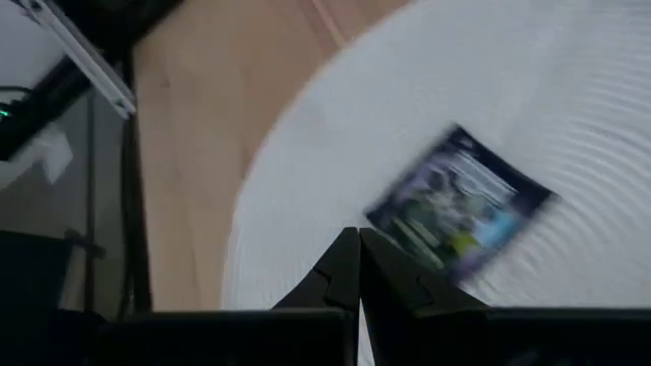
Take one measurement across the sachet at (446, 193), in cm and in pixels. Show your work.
Actual size ≈ 6.4 cm
Endpoints: (414, 162), (503, 247)
Apparent size = √((503 - 414)² + (247 - 162)²) = 123 px
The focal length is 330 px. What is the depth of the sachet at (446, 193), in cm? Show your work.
Depth = focal length × actual size / apparent size = 330 × 6.4 / 123 = 17.2 cm
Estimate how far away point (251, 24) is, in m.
0.306
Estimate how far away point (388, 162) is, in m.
0.199
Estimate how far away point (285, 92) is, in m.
0.259
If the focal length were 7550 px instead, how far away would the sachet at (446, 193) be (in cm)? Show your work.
Depth = focal length × actual size / apparent size = 7550 × 6.4 / 123 = 392.8 cm
